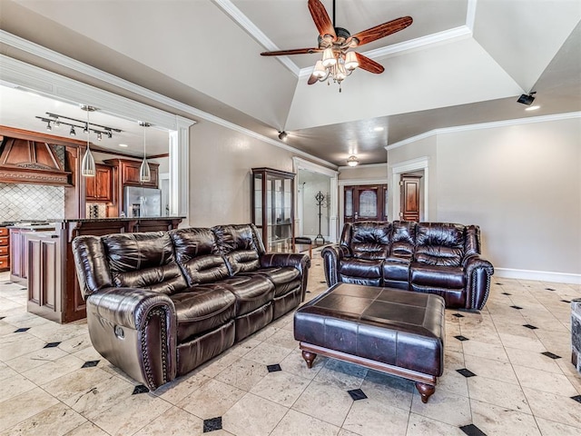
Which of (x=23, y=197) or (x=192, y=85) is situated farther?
(x=23, y=197)

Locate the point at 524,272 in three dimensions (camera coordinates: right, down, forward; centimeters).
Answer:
(396, 93, 498)

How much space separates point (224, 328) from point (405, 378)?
138 cm

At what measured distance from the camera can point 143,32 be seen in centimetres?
278

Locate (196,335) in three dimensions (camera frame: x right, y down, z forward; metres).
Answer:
(-0.69, 0.87, 2.17)

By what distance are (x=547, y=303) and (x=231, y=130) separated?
5.18m

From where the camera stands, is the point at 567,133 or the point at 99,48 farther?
the point at 567,133

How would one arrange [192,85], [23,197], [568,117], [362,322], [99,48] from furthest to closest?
[23,197] → [568,117] → [192,85] → [99,48] → [362,322]

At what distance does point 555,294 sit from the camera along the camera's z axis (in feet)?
13.4

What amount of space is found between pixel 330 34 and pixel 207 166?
2.74 meters

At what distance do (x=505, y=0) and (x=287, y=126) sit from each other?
11.1 feet

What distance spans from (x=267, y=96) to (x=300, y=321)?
3.55m

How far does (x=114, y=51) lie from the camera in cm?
271

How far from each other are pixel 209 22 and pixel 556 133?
214 inches

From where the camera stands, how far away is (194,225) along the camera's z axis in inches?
176

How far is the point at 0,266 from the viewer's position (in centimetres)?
548

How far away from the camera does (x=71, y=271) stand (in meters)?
3.12

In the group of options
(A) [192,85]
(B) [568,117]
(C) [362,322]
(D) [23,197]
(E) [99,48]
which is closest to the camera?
(C) [362,322]

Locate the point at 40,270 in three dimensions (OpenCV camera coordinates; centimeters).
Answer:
(-281, 59, 330)

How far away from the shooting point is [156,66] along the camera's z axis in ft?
10.1

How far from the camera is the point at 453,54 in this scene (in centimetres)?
375

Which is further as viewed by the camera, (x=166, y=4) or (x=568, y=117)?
(x=568, y=117)

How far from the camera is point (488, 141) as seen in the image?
16.9ft
